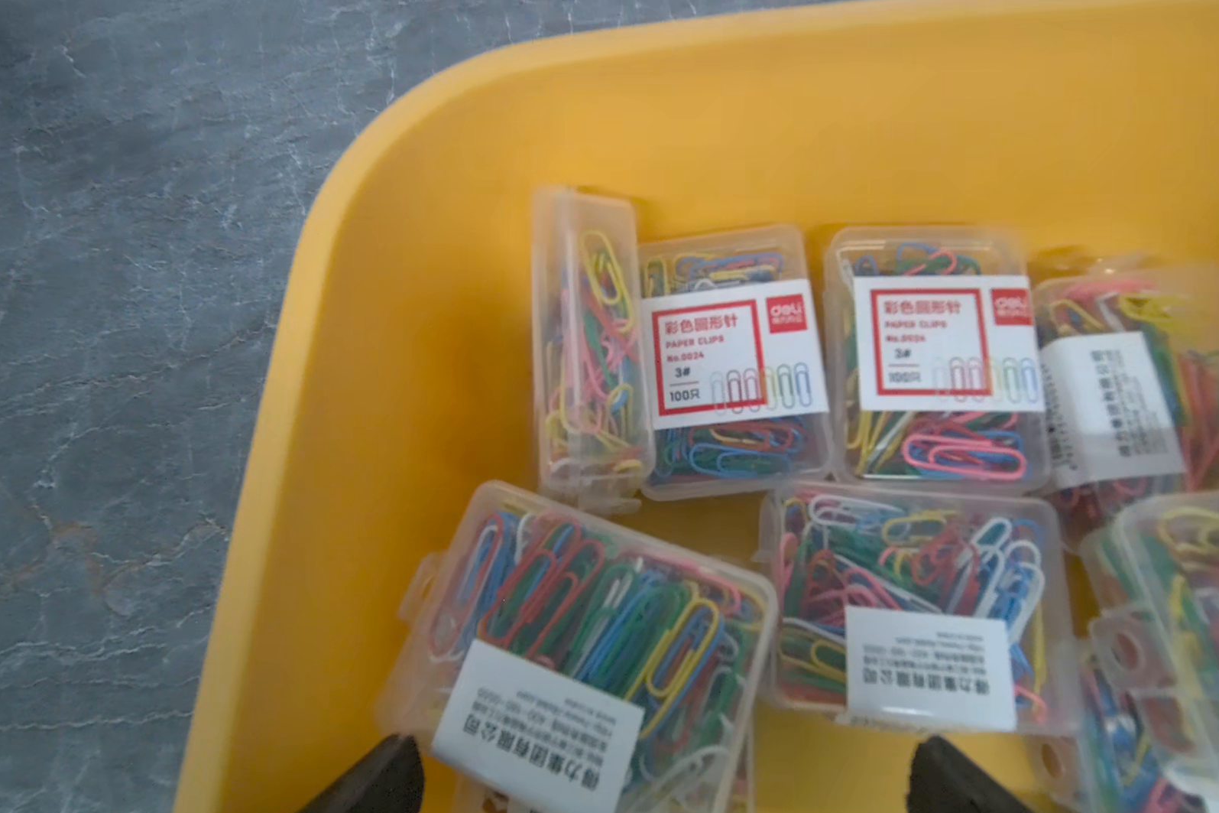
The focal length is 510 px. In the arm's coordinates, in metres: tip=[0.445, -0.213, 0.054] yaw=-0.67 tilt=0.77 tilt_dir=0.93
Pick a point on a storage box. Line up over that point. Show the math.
Storage box: at (415, 316)
Going straight down, the gripper lands at: (668, 753)
Offset right in the image ≈ -0.058 m
Offset up in the image ≈ 0.086 m
Image right, in the arm's axes = (cos(yaw), sin(yaw)) = (cos(-0.67), sin(-0.67)) = (0.784, -0.621)
Image up, in the arm's axes = (-sin(yaw), cos(yaw)) = (0.621, 0.784)
Move = offset right · image right + offset up · image up = -0.058 · (0.784, -0.621) + 0.086 · (0.621, 0.784) = (0.008, 0.103) m
Target = tip + move = (0.445, -0.213) + (0.008, 0.103) = (0.453, -0.110) m
Distance to move = √(0.008² + 0.103²) = 0.103 m
Already lined up (within 0.02 m)? 0.103 ≥ 0.02, so no
